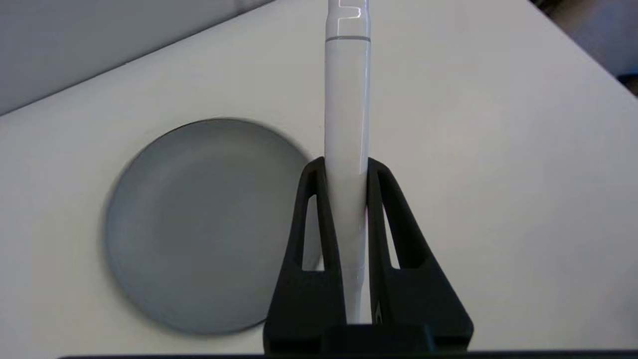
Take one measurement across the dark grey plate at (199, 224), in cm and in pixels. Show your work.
Real span ≈ 21.9 cm
Edge pixels: (170, 325), (226, 119)
Span in pixels = sqrt((226 - 170)^2 + (325 - 119)^2) = 213 px
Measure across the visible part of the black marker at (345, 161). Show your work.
Real span ≈ 1.5 cm
Edge pixels: (325, 161), (367, 161)
Span in pixels = 367 - 325 = 42 px
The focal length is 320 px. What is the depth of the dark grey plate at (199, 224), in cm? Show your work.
Distance from the camera = focal length * real span / span in pixels = 320 * 21.9 / 213 = 32.9 cm
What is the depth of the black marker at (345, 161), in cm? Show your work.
Distance from the camera = focal length * real span / span in pixels = 320 * 1.5 / 42 = 11.4 cm
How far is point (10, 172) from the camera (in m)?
0.357
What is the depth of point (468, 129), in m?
0.403
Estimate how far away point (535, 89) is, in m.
0.429
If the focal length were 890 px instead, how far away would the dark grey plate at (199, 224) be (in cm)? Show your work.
Distance from the camera = focal length * real span / span in pixels = 890 * 21.9 / 213 = 91.5 cm
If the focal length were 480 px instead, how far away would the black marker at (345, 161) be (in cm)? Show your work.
Distance from the camera = focal length * real span / span in pixels = 480 * 1.5 / 42 = 17.1 cm
